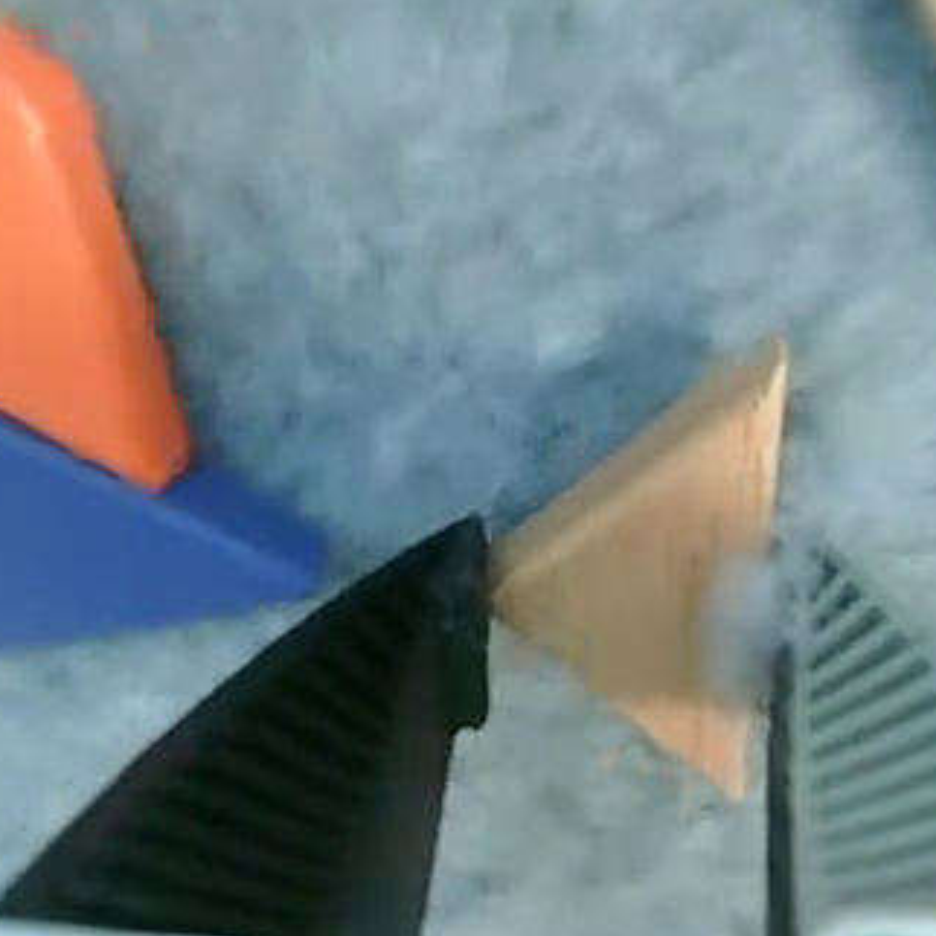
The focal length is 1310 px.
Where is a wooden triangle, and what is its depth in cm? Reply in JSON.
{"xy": [614, 571], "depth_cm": 11.3}
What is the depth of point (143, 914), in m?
0.081
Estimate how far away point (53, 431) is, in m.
0.108
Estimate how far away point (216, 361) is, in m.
0.115
